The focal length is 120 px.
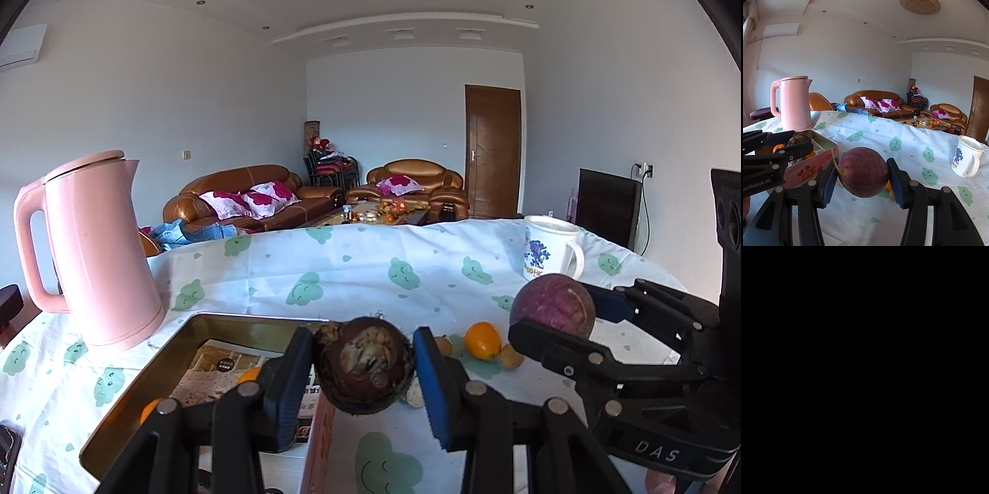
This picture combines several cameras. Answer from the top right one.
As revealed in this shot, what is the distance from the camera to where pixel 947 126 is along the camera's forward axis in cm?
197.9

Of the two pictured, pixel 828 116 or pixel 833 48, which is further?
pixel 833 48

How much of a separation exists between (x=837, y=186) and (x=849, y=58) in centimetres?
302.1

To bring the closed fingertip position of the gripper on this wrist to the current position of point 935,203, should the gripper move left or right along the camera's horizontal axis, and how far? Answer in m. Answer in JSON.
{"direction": "right", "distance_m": 0.052}

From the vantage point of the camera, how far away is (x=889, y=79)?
3.604 m

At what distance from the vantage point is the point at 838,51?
7.793 ft

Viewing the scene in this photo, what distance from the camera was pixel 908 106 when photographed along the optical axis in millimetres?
3437

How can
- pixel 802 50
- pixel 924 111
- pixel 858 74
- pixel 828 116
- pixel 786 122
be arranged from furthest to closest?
1. pixel 924 111
2. pixel 858 74
3. pixel 802 50
4. pixel 828 116
5. pixel 786 122

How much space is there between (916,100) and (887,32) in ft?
8.093

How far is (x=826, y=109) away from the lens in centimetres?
133.0

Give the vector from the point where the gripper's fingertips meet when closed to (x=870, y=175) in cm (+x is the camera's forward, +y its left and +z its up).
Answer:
(-4.1, -0.7, 0.3)

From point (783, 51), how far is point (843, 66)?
151.9 centimetres

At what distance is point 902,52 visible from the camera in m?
3.673

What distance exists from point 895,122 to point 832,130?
25.2 centimetres

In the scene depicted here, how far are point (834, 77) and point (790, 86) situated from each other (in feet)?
7.941

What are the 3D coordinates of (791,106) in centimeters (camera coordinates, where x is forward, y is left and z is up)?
(38.0, 28.6, 6.9)

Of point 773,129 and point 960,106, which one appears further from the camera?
point 960,106

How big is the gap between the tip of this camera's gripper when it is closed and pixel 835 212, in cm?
10.8

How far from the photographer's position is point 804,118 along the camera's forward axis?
1.390 ft

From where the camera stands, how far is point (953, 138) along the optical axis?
0.341 metres

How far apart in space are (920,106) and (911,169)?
3.920 metres

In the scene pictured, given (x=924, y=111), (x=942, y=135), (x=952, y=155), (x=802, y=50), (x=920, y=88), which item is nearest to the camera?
(x=952, y=155)

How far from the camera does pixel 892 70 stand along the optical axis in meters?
3.595

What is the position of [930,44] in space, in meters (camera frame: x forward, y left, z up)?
(2.734, -2.143, 2.647)

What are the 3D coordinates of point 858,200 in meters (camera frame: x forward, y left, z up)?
(0.171, 0.013, -0.136)

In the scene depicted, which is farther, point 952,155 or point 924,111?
point 924,111

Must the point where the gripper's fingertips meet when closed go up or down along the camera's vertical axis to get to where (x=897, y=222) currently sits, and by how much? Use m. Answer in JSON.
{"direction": "down", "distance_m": 0.110}
